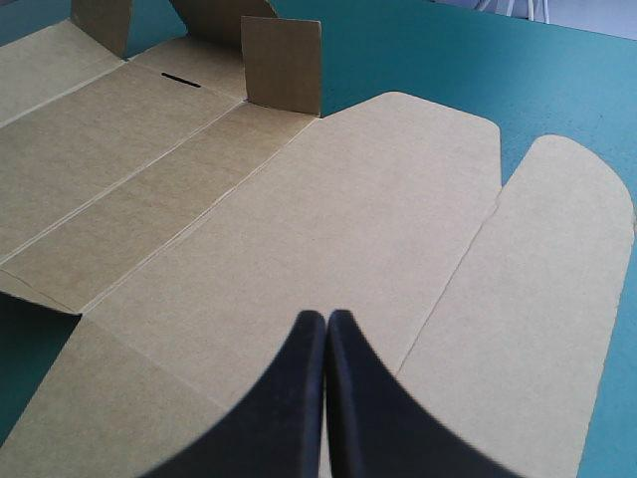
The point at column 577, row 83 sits 549 millimetres from the camera.
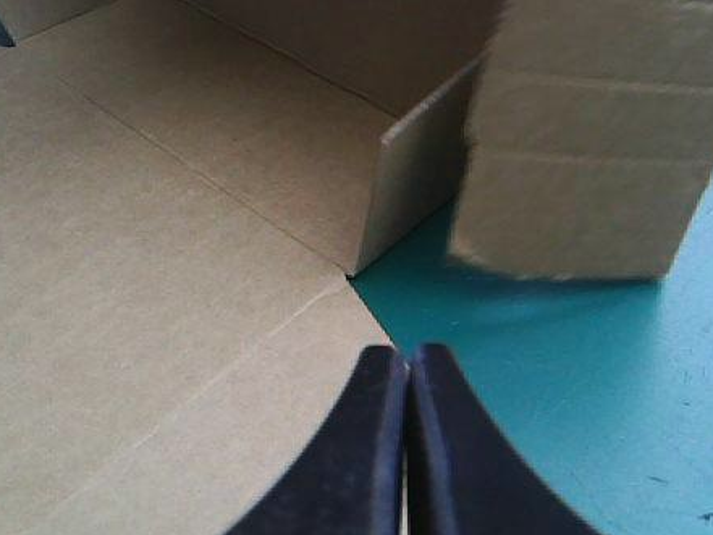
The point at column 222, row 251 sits 364 millimetres from the camera.
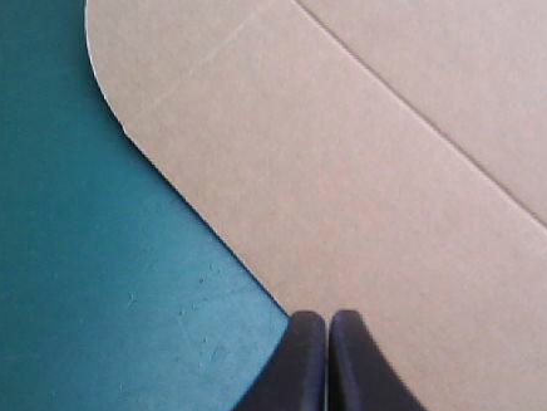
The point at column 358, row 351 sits 100 millimetres from the camera.
